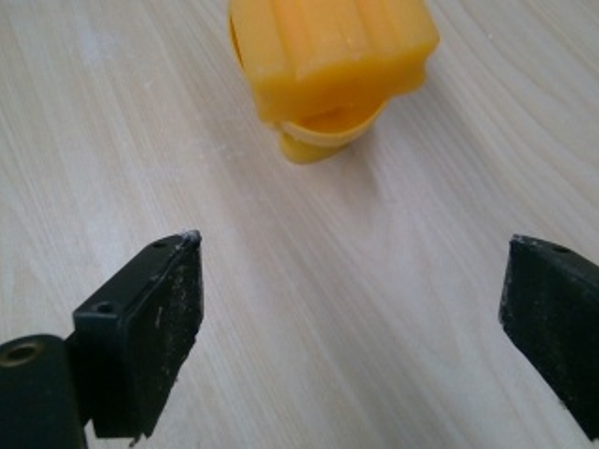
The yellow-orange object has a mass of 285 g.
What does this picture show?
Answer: A yellow-orange plastic-looking object sits on a pale wood-grain surface, with two black gripper fingers in the lower corners of the view.
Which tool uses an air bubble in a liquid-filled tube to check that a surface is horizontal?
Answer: A spirit level
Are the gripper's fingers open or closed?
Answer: They are open, with a wide gap between them.
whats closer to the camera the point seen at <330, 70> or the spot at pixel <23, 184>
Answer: the point seen at <330, 70>
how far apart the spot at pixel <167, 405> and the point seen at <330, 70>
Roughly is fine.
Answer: approximately 16 centimeters
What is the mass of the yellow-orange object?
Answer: 285 g
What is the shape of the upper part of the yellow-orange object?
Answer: It is a chunky block with ridges and rounded edges.
